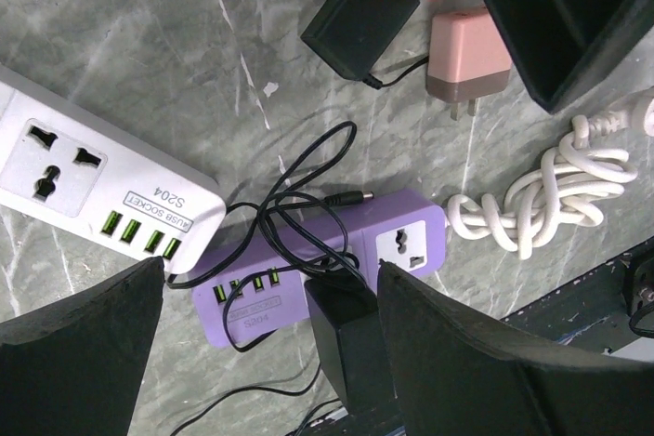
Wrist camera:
The plug at (468, 69), left of the hand or right of it? Right, that's it.
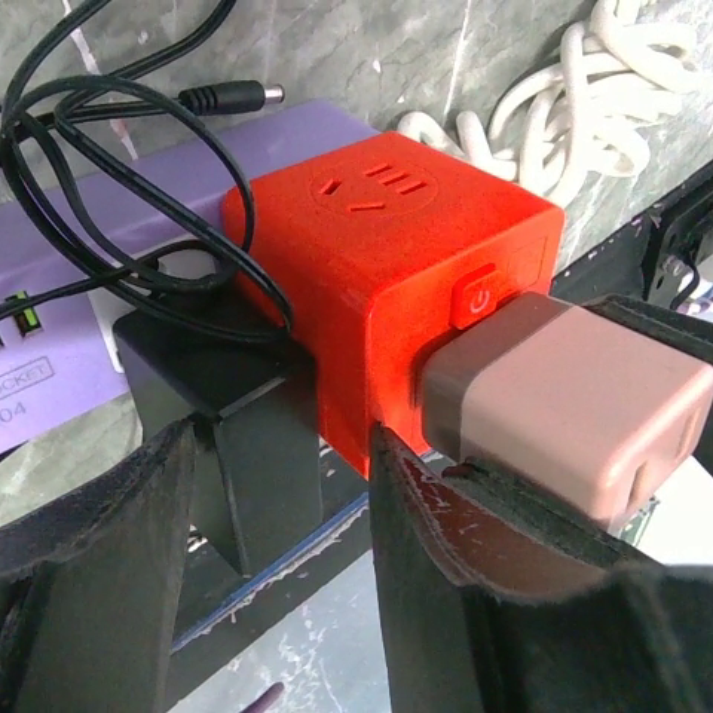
The red cube socket at (403, 241), left of the hand or right of it? Right, that's it.
